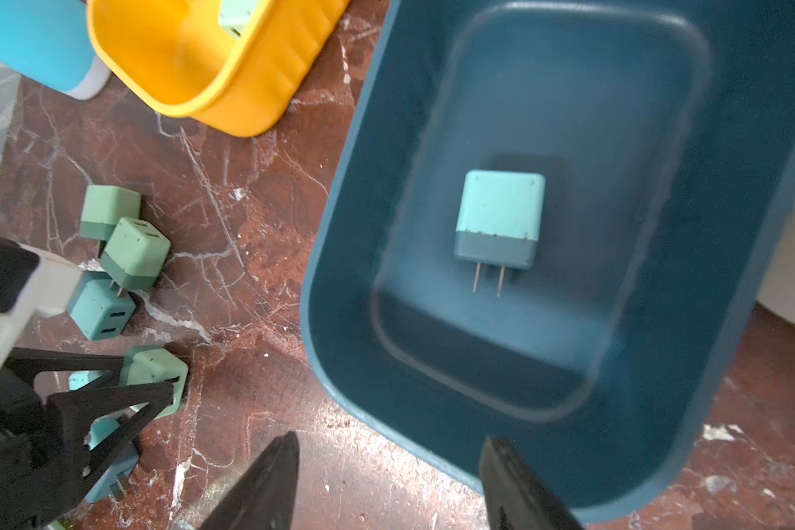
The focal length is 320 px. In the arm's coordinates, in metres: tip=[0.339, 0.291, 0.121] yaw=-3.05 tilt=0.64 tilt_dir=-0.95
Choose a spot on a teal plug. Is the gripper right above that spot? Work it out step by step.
Teal plug: at (498, 228)
Where the gripper would land: (450, 370)
Error right in the picture: about 0.029 m
Error up in the picture: about 0.075 m
Picture right, in the arm's axes = (cos(yaw), sin(yaw)) = (cos(-3.05), sin(-3.05)) = (-0.996, -0.091)
Picture up, in the arm's axes = (-sin(yaw), cos(yaw)) = (0.091, -0.996)
Move = error right * picture right + error up * picture up = 0.029 * (-0.996, -0.091) + 0.075 * (0.091, -0.996) = (-0.022, -0.077) m
Target = tip + move = (0.339, 0.291) + (-0.022, -0.077) = (0.317, 0.214) m
Length of the move = sqrt((-0.022)^2 + (-0.077)^2) = 0.080 m
Lined up (within 0.02 m)? 0.080 >= 0.02, so no
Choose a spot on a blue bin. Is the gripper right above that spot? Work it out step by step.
Blue bin: at (657, 91)
Where the gripper would land: (450, 370)
Error right in the picture: about 0.109 m
Error up in the picture: about 0.143 m
Picture right, in the arm's axes = (cos(yaw), sin(yaw)) = (cos(-3.05), sin(-3.05)) = (-0.996, -0.091)
Picture up, in the arm's axes = (-sin(yaw), cos(yaw)) = (0.091, -0.996)
Move = error right * picture right + error up * picture up = 0.109 * (-0.996, -0.091) + 0.143 * (0.091, -0.996) = (-0.096, -0.152) m
Target = tip + move = (0.339, 0.291) + (-0.096, -0.152) = (0.243, 0.139) m
Length of the move = sqrt((-0.096)^2 + (-0.152)^2) = 0.180 m
Lined up (within 0.02 m)? 0.180 >= 0.02, so no
